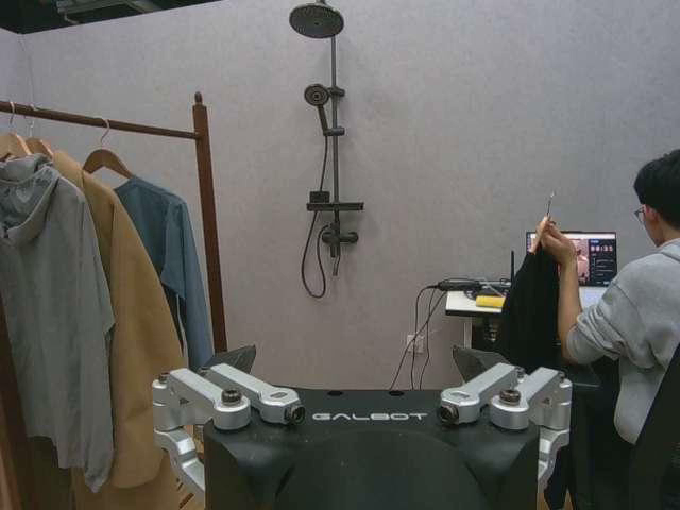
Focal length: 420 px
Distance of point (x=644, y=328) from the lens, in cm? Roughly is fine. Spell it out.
ninety-three centimetres
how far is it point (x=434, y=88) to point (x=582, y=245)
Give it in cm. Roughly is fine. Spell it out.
ninety-six centimetres
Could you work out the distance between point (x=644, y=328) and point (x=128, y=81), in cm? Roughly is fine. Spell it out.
two hundred seventy-one centimetres
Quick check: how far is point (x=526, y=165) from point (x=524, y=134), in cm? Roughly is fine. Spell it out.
fourteen centimetres
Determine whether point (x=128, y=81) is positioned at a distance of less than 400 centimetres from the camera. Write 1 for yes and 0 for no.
1
